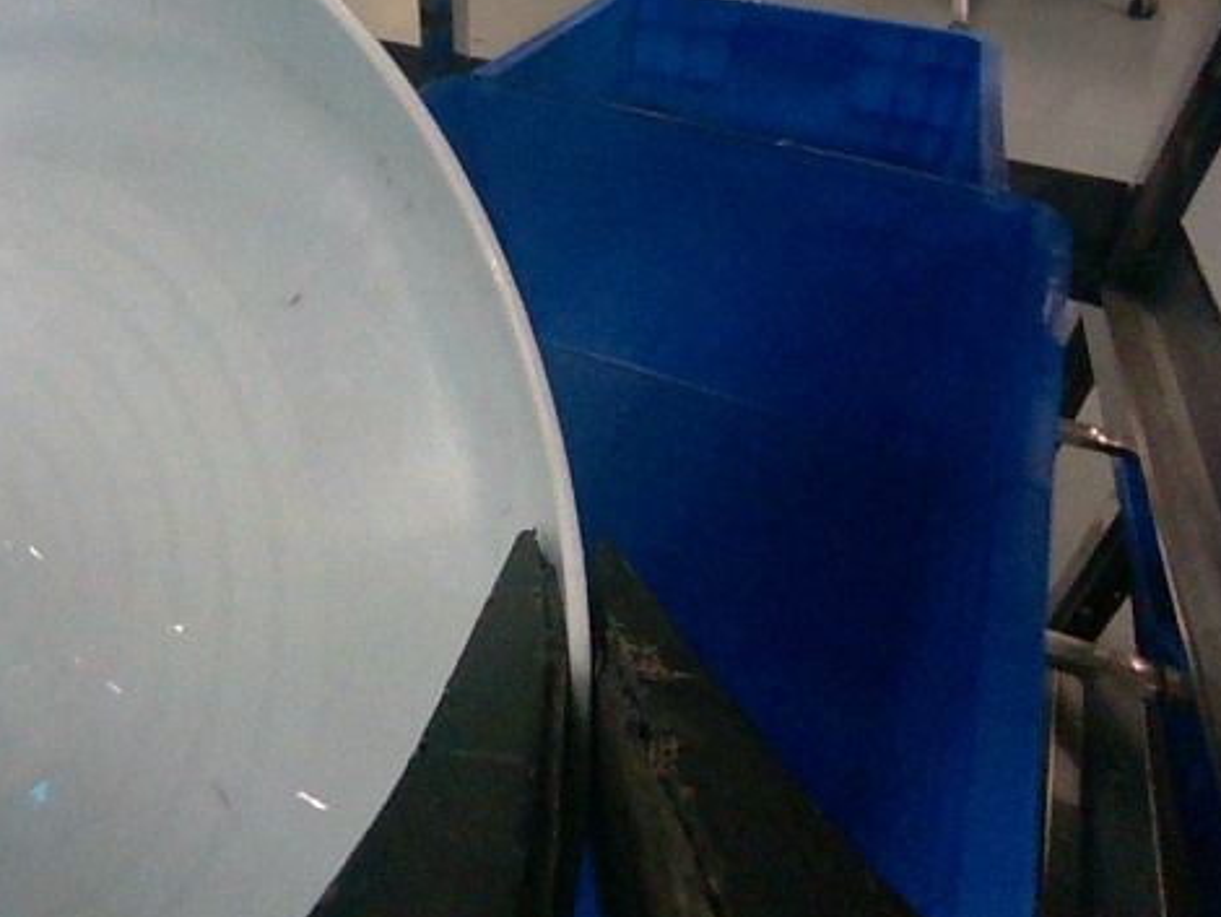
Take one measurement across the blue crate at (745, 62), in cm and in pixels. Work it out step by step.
True span ≈ 32.4 cm
Endpoints: (557, 24), (998, 115)
Span in pixels = √((998 - 557)² + (115 - 24)²) = 450 px
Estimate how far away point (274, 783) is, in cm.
11.4
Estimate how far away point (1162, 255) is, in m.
0.841
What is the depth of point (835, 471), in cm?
55.7
